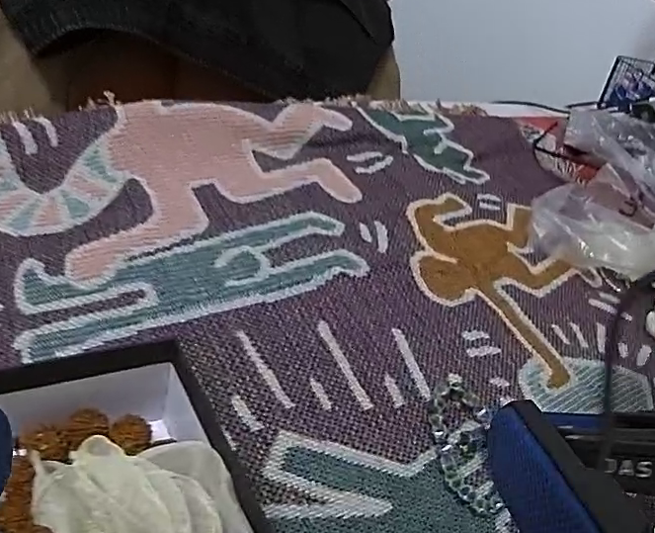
Input: Looking at this photo, what's the depth of pixel (335, 136)?
Output: 20.1 inches
Input: Which one is less deep in the scene, pixel (533, 27) or pixel (144, 518)?
Output: Pixel (144, 518)
Input: What's the z-distance of pixel (303, 362) from the camera?
Output: 13.0 inches
